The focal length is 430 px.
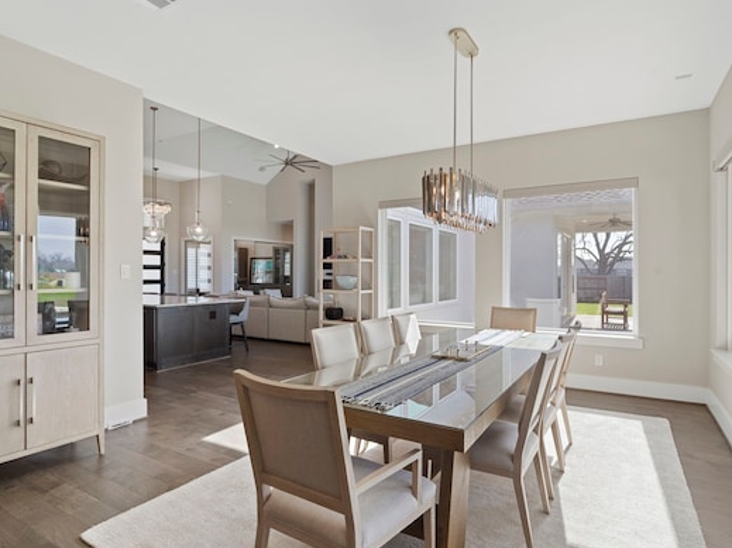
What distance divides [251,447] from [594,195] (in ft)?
14.5

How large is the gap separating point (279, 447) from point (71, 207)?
254cm

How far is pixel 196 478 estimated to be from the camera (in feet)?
8.60

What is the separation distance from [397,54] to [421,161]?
2491mm

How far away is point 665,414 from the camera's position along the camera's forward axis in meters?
3.59

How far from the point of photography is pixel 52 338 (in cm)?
277

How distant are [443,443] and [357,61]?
8.94 feet

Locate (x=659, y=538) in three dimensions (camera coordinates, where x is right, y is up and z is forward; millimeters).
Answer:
(1374, -1241, 1924)

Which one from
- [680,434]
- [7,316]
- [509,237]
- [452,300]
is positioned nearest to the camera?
[7,316]

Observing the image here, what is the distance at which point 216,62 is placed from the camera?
3200 millimetres

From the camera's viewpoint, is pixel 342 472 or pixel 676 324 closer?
pixel 342 472

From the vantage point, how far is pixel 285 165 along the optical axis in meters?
9.61

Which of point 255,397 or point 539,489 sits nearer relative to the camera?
point 255,397

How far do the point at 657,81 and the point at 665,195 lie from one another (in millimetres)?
1202

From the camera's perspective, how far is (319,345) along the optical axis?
101 inches

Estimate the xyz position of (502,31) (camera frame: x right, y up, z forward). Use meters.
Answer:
(0.87, 1.54, 2.69)

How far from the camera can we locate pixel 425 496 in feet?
5.15

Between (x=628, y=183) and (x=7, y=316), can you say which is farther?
(x=628, y=183)

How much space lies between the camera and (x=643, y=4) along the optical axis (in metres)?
2.40

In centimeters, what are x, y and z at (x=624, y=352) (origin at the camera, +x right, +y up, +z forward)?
(264, -81, 423)

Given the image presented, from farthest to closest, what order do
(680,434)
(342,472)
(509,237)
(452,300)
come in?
(452,300)
(509,237)
(680,434)
(342,472)

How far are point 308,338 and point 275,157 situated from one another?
4.25 metres

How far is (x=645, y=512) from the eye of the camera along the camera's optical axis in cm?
214
